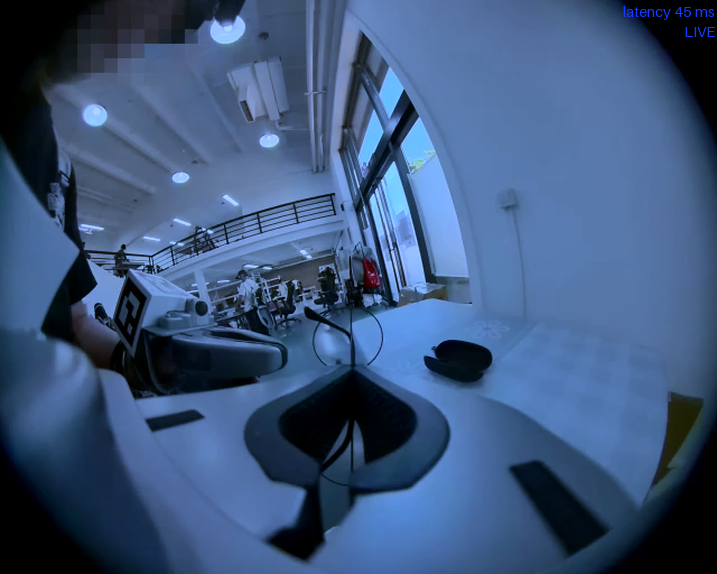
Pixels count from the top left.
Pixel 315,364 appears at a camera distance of 2.05 m.
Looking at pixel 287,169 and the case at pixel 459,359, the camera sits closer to the case at pixel 459,359.
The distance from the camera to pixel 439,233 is 1.73 m.
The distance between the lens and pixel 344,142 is 3.90 m.
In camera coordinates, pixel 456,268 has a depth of 1.63 m.
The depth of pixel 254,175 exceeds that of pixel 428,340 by 3.87 m.
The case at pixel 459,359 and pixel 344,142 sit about 5.42 m from each other.
